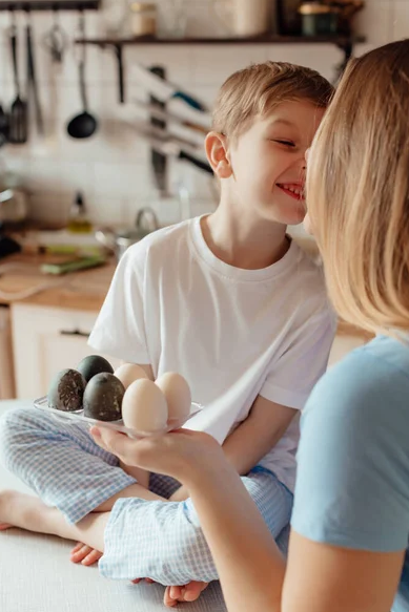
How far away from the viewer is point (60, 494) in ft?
4.62

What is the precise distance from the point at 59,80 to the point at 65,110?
4.1 inches

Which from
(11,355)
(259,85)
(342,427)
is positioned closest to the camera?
(342,427)

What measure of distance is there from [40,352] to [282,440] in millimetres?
1070

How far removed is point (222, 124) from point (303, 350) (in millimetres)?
435

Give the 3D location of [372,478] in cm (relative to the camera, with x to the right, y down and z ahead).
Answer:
(16, 16, 77)

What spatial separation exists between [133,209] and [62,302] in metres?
0.64

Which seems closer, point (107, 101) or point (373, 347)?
point (373, 347)

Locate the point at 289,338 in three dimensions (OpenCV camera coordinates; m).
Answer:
(0.16, 0.06, 1.50)

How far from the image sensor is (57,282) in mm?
2379

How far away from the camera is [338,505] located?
774mm

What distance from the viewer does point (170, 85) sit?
269cm

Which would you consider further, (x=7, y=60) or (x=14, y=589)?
(x=7, y=60)

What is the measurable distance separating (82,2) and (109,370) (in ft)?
5.88

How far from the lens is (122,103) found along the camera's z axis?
275cm

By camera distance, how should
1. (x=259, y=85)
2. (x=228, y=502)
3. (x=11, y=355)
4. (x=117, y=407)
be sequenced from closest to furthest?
(x=228, y=502) < (x=117, y=407) < (x=259, y=85) < (x=11, y=355)

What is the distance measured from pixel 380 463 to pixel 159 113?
207 cm

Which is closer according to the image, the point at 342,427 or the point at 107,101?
the point at 342,427

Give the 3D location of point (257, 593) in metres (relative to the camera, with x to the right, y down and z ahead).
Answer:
(0.06, 0.32, 0.91)

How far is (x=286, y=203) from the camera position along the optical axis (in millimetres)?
1379

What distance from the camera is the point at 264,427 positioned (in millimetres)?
1496

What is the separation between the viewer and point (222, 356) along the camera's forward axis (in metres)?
1.52

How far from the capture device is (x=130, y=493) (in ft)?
4.67
